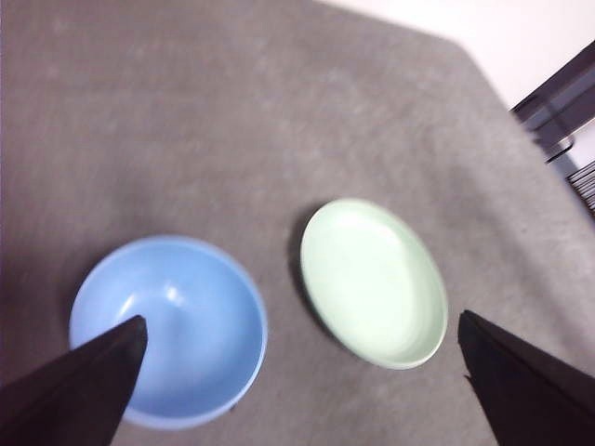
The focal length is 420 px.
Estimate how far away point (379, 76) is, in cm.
77.1
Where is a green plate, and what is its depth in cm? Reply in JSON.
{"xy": [373, 281], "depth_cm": 49.3}
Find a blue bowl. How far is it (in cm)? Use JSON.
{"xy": [199, 302], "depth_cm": 36.6}
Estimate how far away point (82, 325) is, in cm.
28.4
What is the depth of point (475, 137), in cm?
84.9
